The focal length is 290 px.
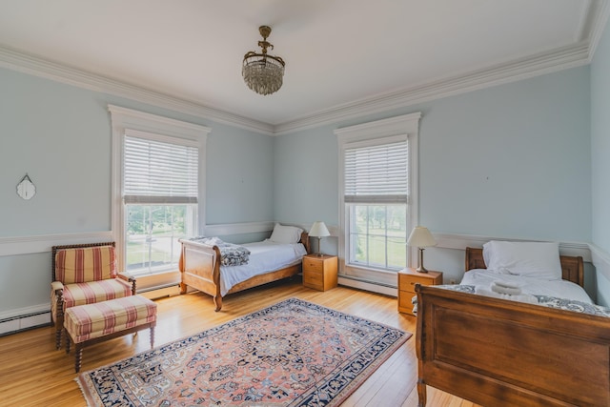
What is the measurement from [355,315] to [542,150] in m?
2.81

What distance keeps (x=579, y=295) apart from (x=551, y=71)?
2317 mm

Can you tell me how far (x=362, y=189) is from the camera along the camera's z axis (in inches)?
179

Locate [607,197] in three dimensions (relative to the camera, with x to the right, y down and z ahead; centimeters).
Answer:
(244, -5, 231)

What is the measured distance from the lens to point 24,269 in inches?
124

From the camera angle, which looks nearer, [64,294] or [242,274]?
[64,294]

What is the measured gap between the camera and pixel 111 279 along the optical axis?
333 cm

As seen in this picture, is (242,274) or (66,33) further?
(242,274)

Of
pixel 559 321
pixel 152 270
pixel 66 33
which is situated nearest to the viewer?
pixel 559 321

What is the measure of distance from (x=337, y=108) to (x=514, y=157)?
2.59 m

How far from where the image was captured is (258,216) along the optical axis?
18.2 feet

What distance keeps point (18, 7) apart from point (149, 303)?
2.74 m

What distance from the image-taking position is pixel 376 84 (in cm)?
389

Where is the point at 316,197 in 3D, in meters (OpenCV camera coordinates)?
(0.21, -0.10, 5.17)

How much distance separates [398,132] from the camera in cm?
415

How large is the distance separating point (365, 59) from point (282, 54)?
93cm

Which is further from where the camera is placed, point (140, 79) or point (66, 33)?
point (140, 79)

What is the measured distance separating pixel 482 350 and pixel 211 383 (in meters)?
1.91

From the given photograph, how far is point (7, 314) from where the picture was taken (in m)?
3.03

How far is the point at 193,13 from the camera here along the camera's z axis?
242cm

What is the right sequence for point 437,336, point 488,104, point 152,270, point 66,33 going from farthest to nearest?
point 152,270, point 488,104, point 66,33, point 437,336

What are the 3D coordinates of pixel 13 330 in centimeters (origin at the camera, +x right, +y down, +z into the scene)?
(-309, 135, 305)

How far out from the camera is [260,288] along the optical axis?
15.4 ft
